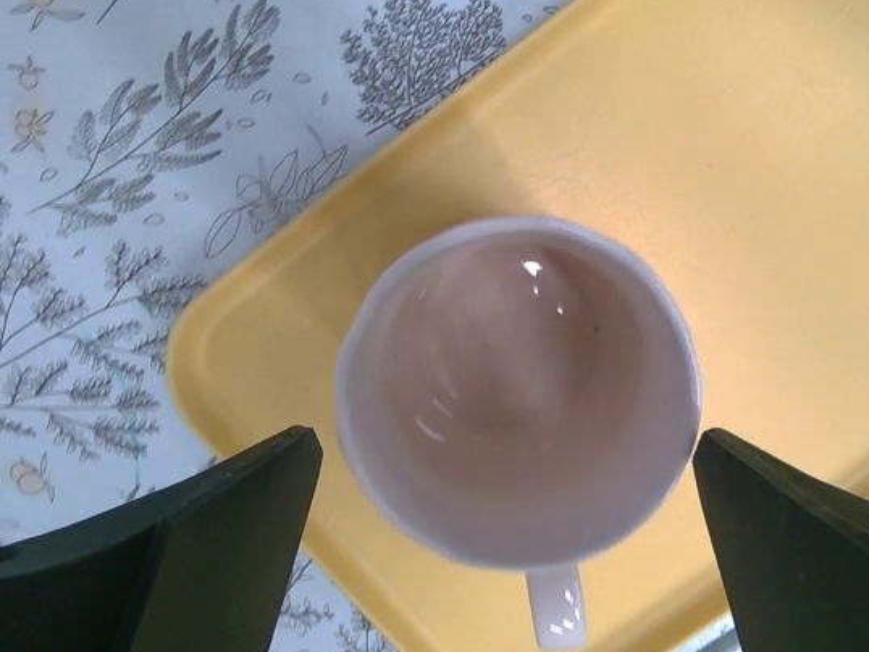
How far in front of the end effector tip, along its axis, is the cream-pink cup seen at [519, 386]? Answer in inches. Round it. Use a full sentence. For the fingertips to be even with the cream-pink cup seen at [519, 386], the arm must advance 2 inches.
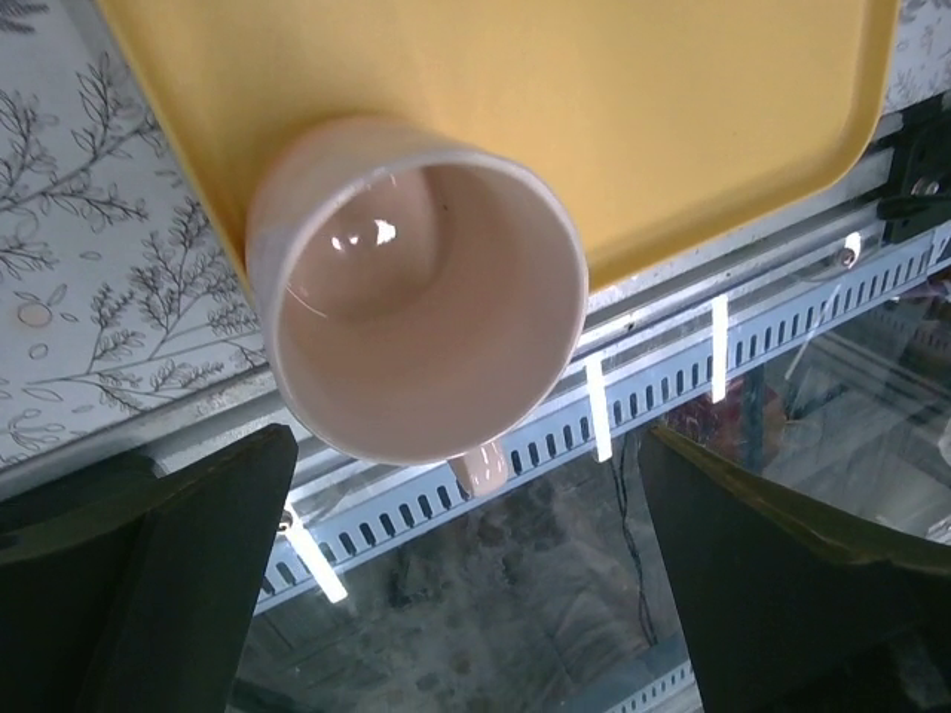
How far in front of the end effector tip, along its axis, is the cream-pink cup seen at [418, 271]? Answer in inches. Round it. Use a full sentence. For the fingertips to be even with the cream-pink cup seen at [418, 271], the arm must advance 4 inches.
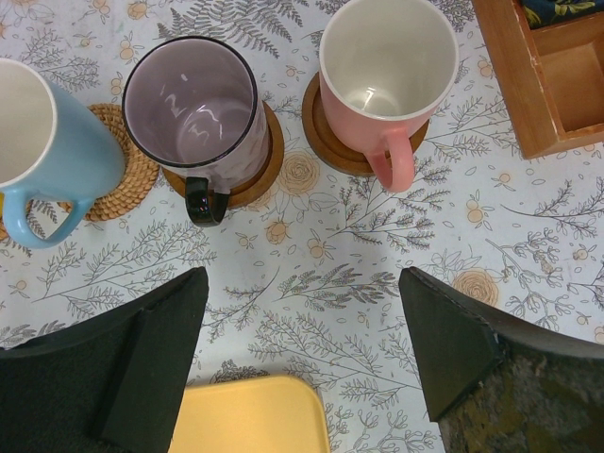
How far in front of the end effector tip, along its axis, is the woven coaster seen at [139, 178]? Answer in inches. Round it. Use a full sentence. For the fingertips to be even with the woven coaster seen at [139, 178], the arm must advance 6 inches.
